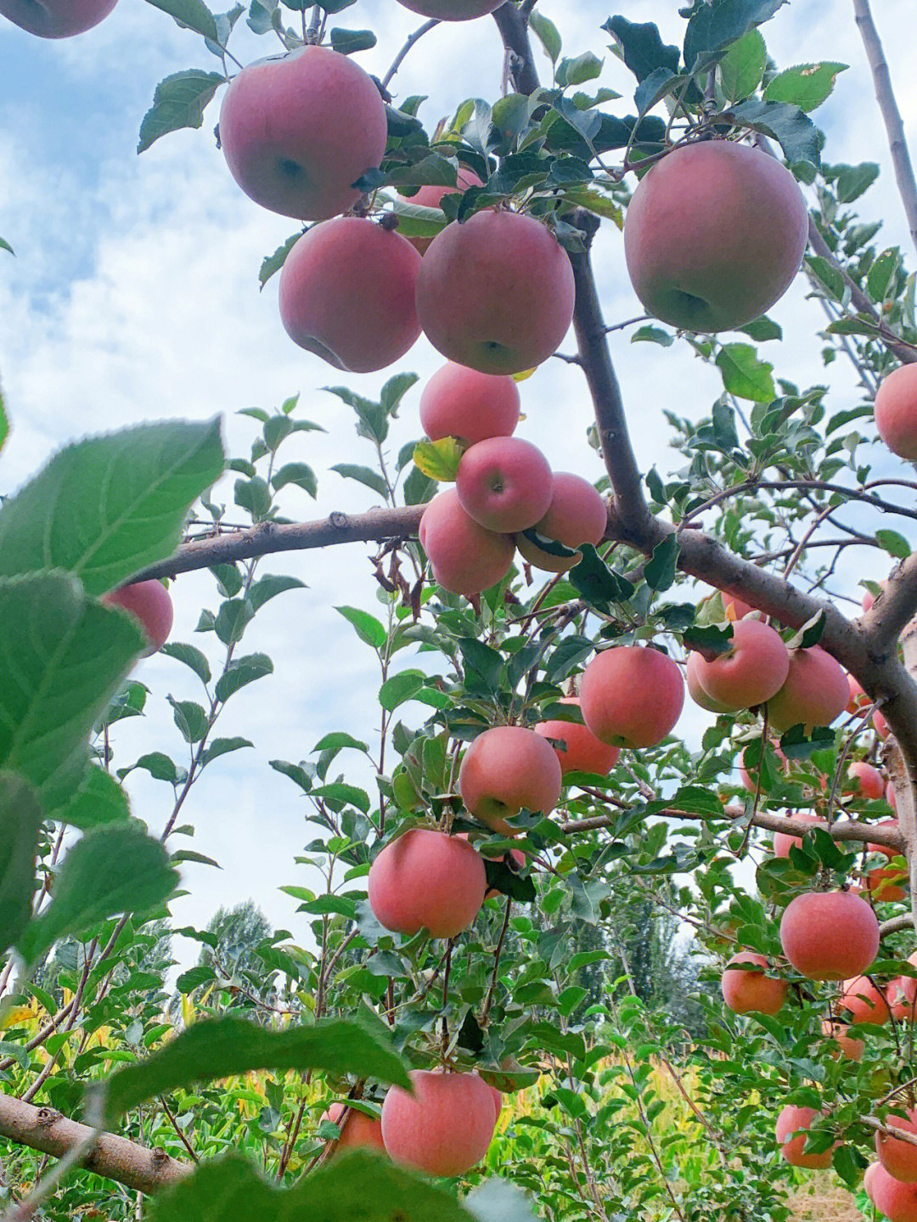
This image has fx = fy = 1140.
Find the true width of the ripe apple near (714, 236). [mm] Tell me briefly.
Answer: The width across the ripe apple near (714, 236) works out to 84 mm.
